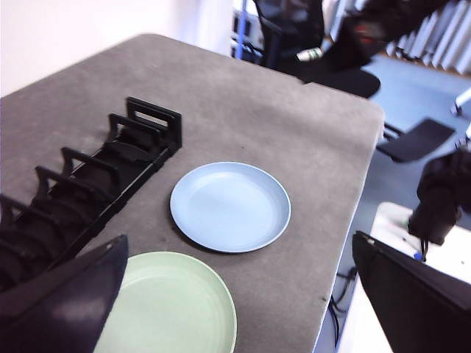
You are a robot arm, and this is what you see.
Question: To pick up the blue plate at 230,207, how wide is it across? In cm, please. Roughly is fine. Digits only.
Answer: 20

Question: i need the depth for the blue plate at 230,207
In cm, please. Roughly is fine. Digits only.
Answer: 57

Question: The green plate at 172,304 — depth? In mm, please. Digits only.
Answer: 438

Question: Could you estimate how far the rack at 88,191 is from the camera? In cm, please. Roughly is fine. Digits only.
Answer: 48

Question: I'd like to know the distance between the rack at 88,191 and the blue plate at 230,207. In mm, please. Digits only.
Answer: 224

